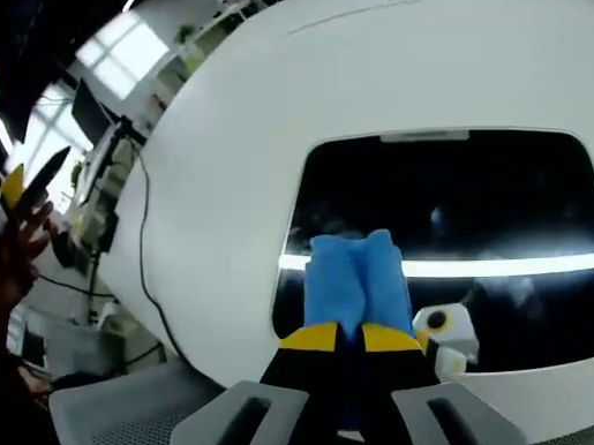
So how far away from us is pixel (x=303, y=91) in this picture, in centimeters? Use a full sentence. The z-distance from the camera to pixel (x=303, y=91) is 25.9 cm.
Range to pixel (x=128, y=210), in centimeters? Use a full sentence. In camera coordinates, pixel (x=128, y=210) has a depth of 44.2 cm.
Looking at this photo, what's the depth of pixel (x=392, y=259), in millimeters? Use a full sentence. The depth of pixel (x=392, y=259) is 112 mm.
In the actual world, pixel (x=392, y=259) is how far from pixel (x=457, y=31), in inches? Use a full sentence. A string stretched from pixel (x=392, y=259) to pixel (x=457, y=31) would measure 12.0 in.
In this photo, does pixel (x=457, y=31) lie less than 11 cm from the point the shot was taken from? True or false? False
